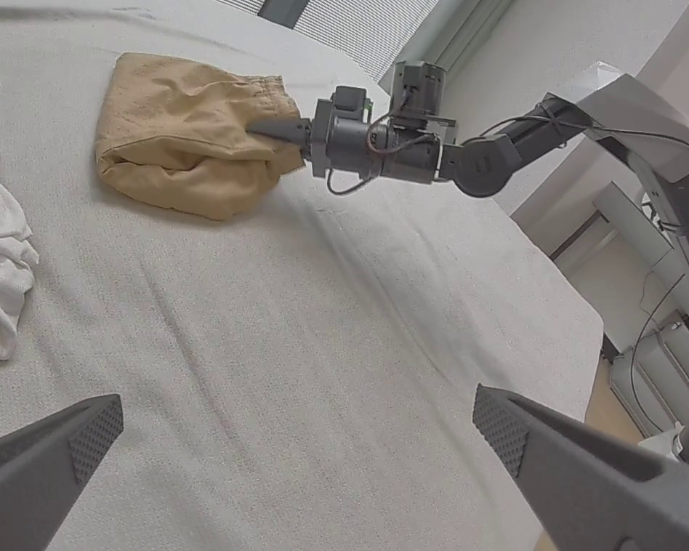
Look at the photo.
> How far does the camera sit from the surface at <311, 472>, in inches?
Approx. 10.0 inches.
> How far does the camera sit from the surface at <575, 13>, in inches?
Approx. 57.1 inches.
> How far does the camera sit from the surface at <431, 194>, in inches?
Approx. 30.4 inches.
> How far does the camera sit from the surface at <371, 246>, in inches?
Approx. 19.2 inches.
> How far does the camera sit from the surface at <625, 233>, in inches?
Approx. 71.6 inches.
